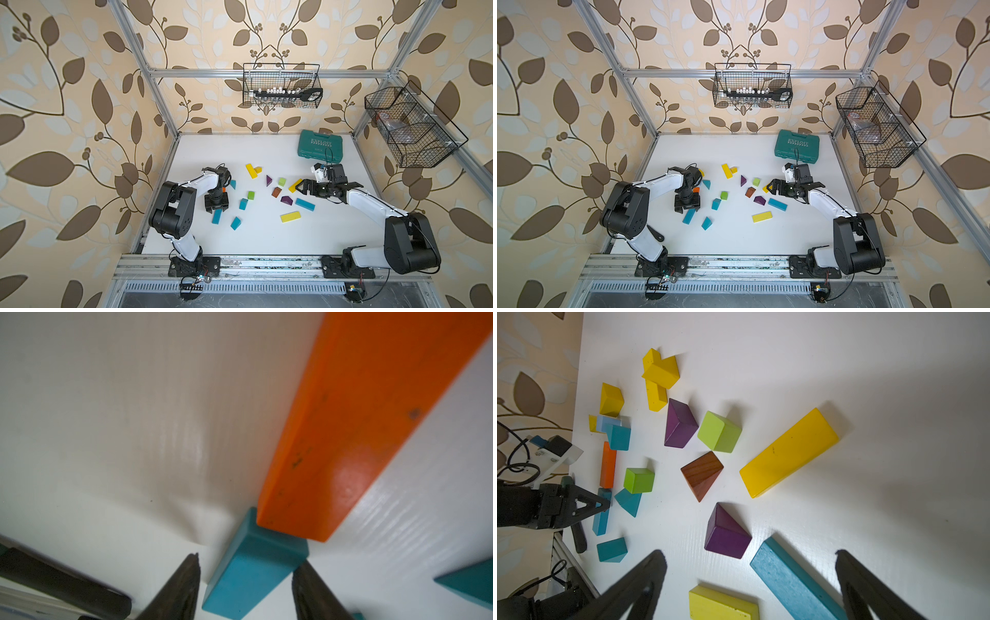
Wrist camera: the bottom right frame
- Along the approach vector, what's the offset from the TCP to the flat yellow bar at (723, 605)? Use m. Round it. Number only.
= 0.04
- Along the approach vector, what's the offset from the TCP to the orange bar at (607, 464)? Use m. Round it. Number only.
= 0.24
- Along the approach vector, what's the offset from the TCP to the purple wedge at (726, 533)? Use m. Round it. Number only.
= 0.06
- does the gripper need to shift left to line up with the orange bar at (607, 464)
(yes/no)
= Yes.
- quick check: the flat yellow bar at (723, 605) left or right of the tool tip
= left
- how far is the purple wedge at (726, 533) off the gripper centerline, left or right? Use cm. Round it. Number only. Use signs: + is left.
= +2
